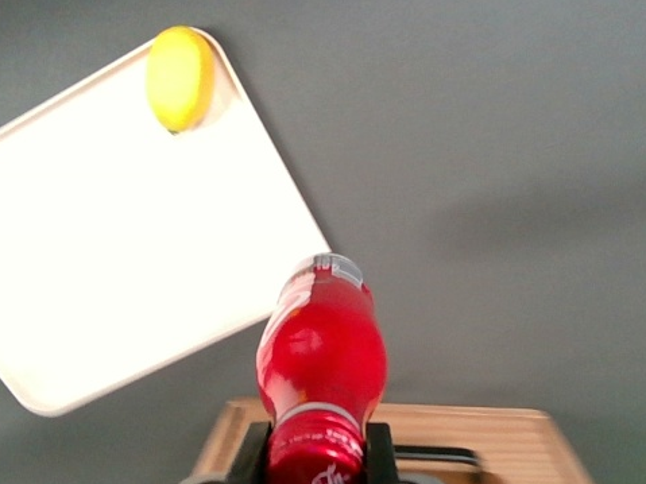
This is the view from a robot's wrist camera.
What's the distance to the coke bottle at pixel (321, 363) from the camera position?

16.7 cm

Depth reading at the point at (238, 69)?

45.8 cm

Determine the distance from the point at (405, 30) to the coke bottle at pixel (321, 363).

35.7 cm

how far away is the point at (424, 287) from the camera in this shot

49.9 cm

